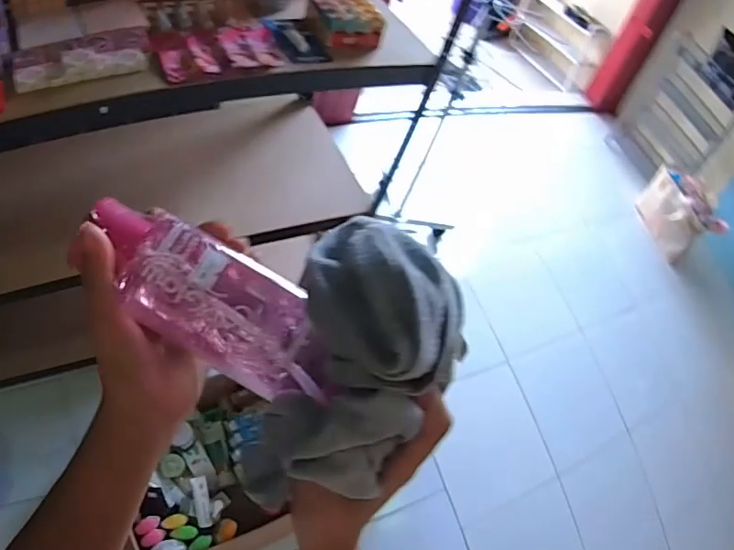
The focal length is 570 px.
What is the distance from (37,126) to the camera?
1.33 m

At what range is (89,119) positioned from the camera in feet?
4.65

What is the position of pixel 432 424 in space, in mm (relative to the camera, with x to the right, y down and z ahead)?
(35, 72, 276)

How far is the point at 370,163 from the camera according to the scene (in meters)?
2.17

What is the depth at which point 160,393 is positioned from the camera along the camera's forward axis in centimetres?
28.0

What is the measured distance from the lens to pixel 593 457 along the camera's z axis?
1.66m

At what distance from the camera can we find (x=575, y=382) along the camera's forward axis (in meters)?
1.83

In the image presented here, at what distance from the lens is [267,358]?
275 mm

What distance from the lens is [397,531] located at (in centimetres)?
127.1

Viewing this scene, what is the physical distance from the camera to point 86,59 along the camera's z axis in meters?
0.69
